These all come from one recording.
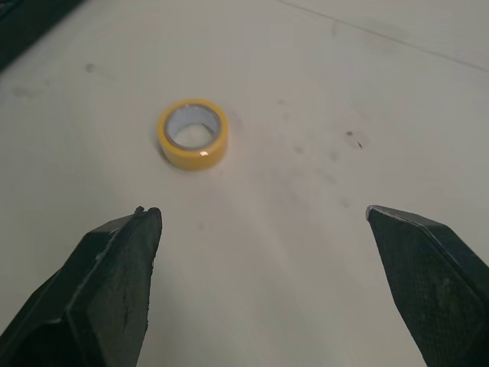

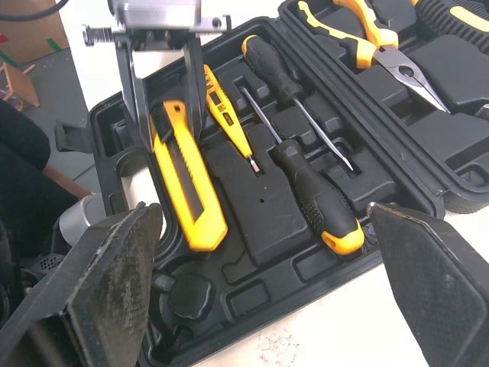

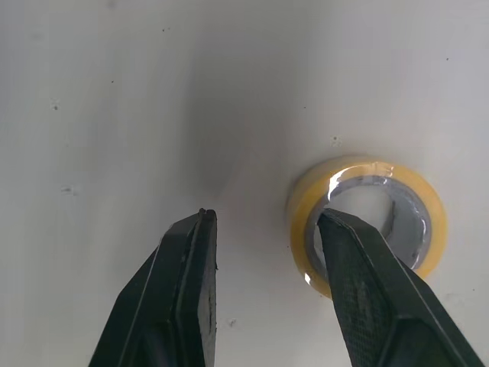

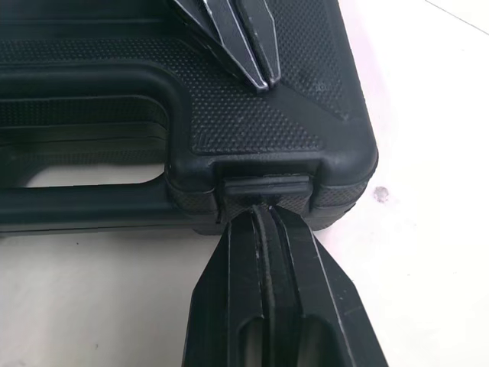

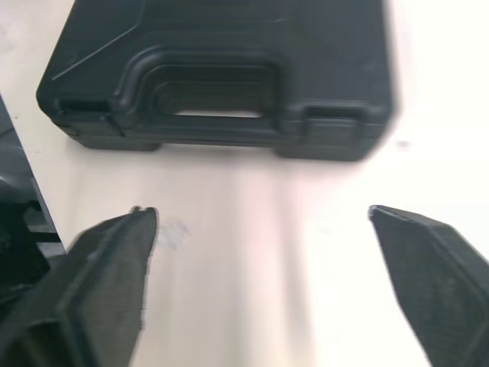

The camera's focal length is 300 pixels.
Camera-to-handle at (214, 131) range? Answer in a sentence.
It's roughly 19.2 cm from the lens.

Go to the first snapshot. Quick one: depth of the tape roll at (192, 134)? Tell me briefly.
About 21.1 cm from the camera.

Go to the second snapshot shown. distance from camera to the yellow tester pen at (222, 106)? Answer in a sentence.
The depth is 24.3 cm.

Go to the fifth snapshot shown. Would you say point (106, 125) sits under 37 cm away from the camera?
Yes.

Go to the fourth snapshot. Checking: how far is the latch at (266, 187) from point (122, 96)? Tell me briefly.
Around 5.8 cm.

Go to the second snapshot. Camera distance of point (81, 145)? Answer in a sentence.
Its depth is about 24.8 cm.

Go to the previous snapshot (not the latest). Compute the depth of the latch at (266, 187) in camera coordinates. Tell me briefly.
Close to 9.1 cm.

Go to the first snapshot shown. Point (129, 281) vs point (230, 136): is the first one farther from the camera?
No.

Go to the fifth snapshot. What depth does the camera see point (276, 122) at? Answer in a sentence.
Its depth is about 18.4 cm.

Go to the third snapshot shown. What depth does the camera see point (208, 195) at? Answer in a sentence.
I'd estimate 10.3 cm.

